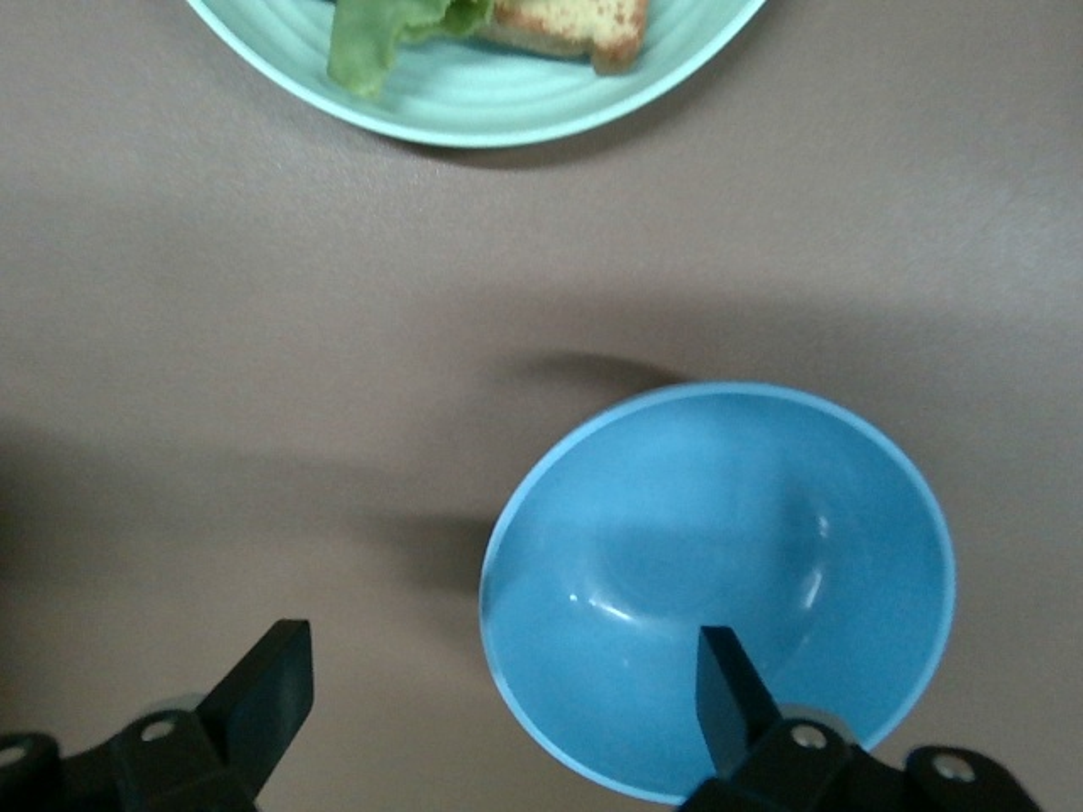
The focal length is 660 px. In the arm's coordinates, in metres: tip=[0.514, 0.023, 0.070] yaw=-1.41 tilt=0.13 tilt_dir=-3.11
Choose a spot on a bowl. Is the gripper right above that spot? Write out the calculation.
Bowl: pixel (720, 576)
Going straight down, the gripper lands at: (516, 582)
Gap right in the image ≈ 0.073 m
Gap up in the image ≈ -0.015 m
Image right, in the arm's axes = (cos(yaw), sin(yaw)) = (cos(-1.41), sin(-1.41)) = (0.160, -0.987)
Image up, in the arm's axes = (-sin(yaw), cos(yaw)) = (0.987, 0.160)
Move = gap right × image right + gap up × image up = 0.073 × (0.160, -0.987) + (-0.015) × (0.987, 0.160) = (-0.003, -0.074) m
New position = tip + move = (0.514, 0.023) + (-0.003, -0.074) = (0.511, -0.051) m
Distance to move = √((-0.003)² + (-0.074)²) = 0.074 m
Lined up (within 0.02 m)? 0.074 ≥ 0.02, so no
